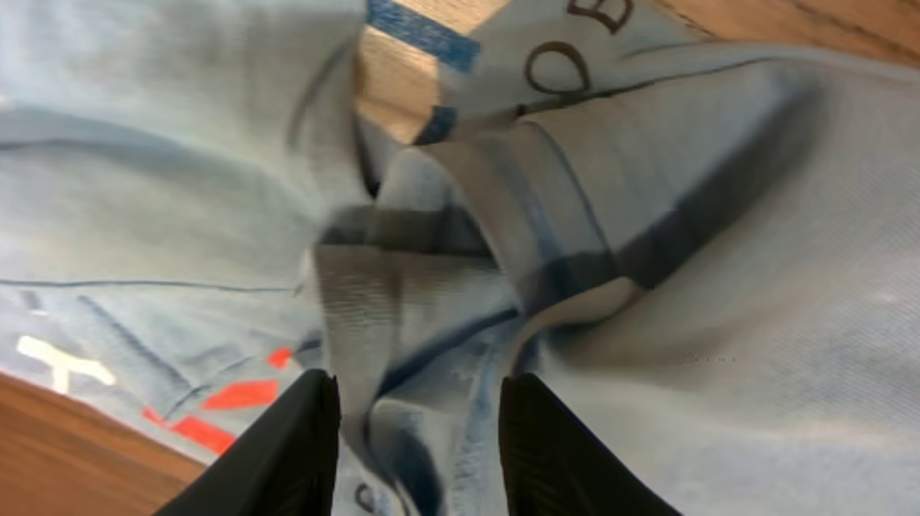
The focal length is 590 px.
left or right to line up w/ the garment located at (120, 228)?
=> Left
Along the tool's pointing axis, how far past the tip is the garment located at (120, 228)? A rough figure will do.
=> Around 5 cm
